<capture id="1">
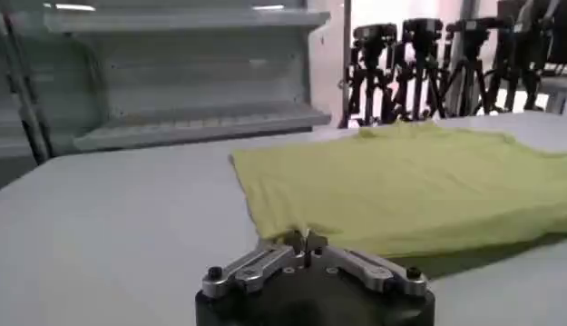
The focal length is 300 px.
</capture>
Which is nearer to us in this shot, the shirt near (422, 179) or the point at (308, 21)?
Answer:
The shirt near (422, 179)
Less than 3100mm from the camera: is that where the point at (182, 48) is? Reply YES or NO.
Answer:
YES
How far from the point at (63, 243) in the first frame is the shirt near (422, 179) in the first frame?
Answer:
Around 448mm
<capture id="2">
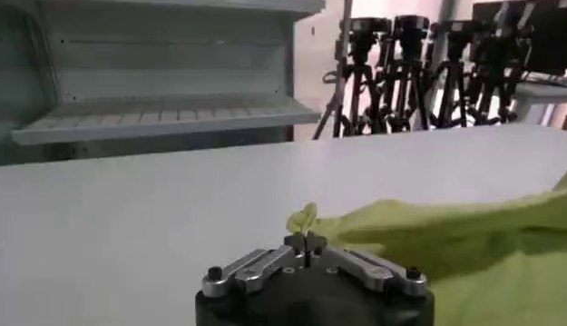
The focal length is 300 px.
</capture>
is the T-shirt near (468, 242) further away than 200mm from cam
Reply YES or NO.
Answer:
YES
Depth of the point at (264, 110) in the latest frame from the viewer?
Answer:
Around 1097mm
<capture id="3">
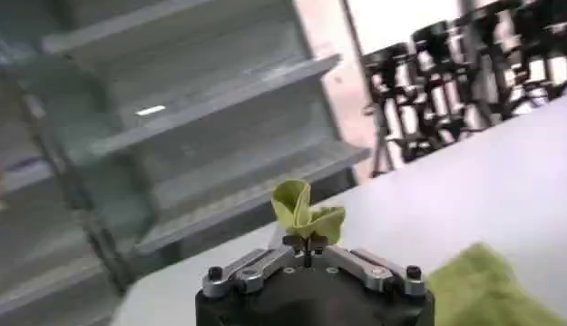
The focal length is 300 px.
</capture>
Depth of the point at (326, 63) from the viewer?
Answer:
Around 1058mm
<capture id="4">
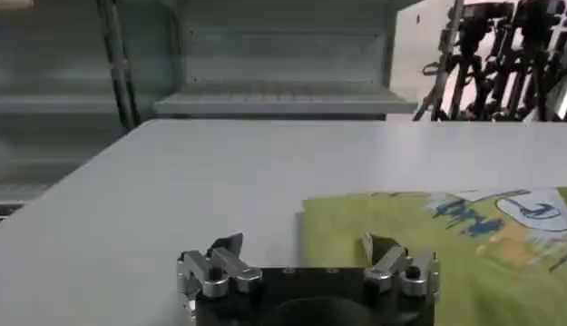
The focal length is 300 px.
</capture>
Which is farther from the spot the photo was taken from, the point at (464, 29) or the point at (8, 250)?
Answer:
The point at (464, 29)
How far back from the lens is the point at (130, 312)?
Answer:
Around 186mm
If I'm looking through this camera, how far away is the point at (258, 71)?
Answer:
Around 1326mm
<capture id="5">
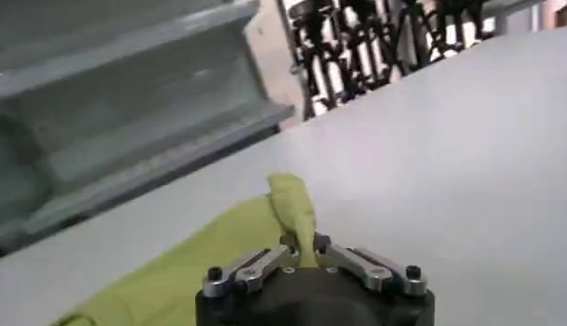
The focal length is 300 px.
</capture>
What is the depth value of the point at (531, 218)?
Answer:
Around 219mm
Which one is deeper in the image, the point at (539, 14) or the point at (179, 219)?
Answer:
The point at (539, 14)
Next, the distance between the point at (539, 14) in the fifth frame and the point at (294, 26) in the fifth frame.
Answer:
Around 2254mm
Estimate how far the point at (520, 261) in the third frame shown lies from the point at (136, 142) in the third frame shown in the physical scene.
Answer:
Around 1004mm
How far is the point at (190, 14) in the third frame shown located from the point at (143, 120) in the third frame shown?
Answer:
Around 515mm
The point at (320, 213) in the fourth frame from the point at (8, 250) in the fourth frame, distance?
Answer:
Around 252mm
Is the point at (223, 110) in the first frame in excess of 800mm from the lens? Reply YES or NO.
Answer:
YES
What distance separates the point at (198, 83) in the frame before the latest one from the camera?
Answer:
Around 1315mm
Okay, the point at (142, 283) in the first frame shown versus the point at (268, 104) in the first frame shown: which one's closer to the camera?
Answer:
The point at (142, 283) in the first frame shown
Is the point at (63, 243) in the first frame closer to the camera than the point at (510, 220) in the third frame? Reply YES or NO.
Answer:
YES
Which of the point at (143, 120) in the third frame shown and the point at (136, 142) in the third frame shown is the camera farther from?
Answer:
The point at (143, 120) in the third frame shown
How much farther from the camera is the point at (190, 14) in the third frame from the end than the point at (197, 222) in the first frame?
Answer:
740mm
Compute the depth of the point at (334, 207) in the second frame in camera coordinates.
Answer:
Around 366mm
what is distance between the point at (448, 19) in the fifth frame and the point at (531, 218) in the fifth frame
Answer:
Around 1567mm
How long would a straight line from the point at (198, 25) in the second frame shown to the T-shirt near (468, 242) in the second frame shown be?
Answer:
Around 1195mm
